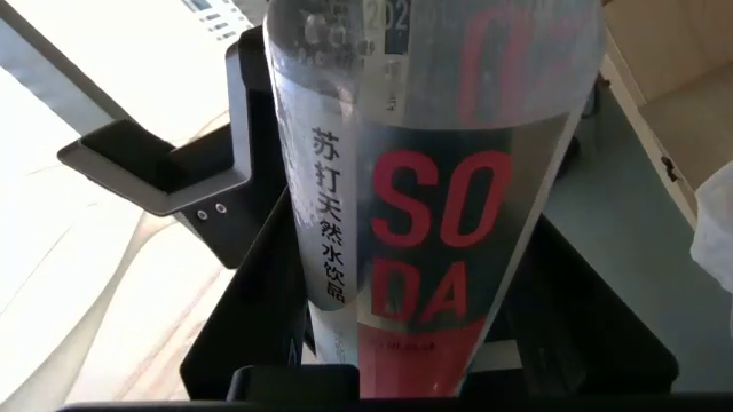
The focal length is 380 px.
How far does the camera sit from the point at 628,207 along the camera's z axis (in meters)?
1.654

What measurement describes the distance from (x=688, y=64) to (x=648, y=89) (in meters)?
0.078

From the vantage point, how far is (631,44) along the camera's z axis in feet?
2.641

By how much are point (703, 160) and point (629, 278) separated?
0.974 m

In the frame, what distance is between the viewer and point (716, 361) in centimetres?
105.3

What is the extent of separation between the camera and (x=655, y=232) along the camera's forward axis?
1480 mm

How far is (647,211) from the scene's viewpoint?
1.579 metres

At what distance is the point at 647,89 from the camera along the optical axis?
84.2 centimetres

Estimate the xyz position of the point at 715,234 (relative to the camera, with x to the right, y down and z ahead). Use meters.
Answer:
(0.399, 0.034, 0.424)

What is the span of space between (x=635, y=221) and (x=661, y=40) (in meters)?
1.044

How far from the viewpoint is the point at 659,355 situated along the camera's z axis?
65 mm

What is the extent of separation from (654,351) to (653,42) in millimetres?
989

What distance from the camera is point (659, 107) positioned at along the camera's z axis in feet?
2.715

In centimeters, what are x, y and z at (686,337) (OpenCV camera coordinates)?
(99.3, 41.0, 115.0)

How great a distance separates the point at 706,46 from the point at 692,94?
0.314 feet

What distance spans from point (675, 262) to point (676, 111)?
2.764 feet

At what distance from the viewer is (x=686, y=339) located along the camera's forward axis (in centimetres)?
114.5

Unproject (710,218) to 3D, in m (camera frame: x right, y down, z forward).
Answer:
(0.416, 0.016, 0.449)
